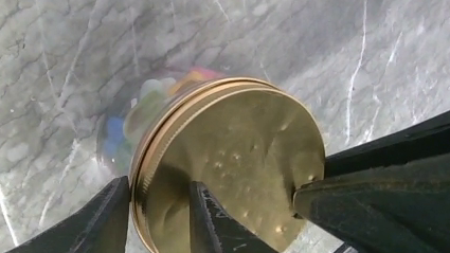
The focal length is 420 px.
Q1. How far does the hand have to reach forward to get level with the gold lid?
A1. Still 1.7 centimetres.

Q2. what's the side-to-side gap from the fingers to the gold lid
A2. Looks like 2.8 centimetres to the right.

